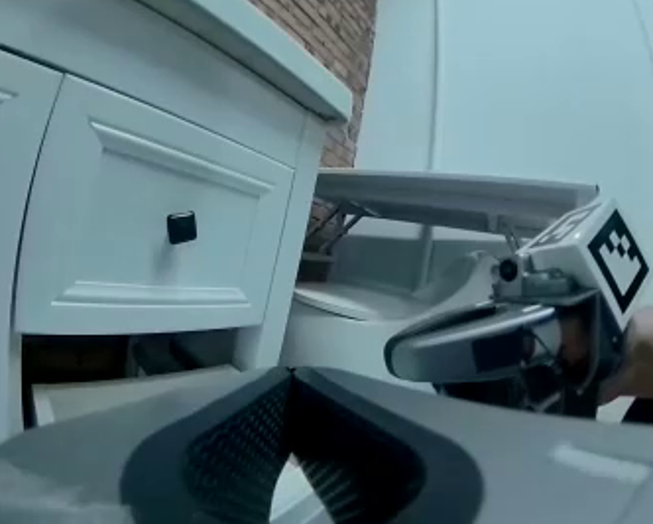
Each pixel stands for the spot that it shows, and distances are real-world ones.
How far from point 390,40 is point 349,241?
1.014m

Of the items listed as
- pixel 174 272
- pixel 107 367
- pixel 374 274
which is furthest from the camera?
pixel 374 274

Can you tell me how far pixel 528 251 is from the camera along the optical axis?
224 millimetres

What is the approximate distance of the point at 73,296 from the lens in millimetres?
199

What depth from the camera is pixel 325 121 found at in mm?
407

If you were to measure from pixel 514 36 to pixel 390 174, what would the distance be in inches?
42.24

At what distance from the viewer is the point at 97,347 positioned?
0.567 m

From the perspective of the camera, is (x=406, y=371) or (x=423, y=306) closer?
(x=406, y=371)

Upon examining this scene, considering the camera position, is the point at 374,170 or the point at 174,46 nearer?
the point at 174,46

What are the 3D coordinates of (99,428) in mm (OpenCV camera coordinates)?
(-56, 46, 60)

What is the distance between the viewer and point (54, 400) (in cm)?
21.5

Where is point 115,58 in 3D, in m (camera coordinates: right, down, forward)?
(-0.176, -0.170, 0.174)

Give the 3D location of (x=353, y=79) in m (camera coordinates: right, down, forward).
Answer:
(0.143, -0.811, 1.190)

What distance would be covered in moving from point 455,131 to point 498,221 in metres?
0.529

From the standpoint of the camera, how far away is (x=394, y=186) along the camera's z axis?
0.614m

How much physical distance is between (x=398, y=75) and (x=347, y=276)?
0.933 meters

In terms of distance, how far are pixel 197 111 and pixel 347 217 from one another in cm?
89.8

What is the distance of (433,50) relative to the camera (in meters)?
1.119

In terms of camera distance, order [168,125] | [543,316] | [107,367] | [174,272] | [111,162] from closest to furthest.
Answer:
[543,316], [111,162], [168,125], [174,272], [107,367]

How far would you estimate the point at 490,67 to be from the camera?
1009 millimetres

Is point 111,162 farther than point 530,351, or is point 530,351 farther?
point 111,162

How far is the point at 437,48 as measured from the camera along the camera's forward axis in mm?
1102

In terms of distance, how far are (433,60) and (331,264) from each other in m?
1.006
